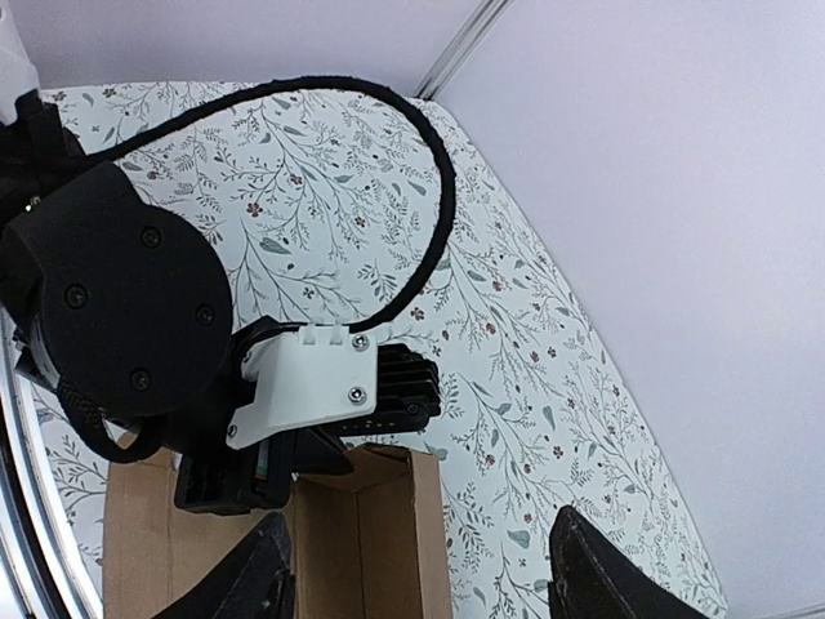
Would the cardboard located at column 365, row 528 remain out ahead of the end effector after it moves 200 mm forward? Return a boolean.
False
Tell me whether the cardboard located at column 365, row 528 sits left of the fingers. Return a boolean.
True
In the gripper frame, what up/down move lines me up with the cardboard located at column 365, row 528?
Down: 184 mm
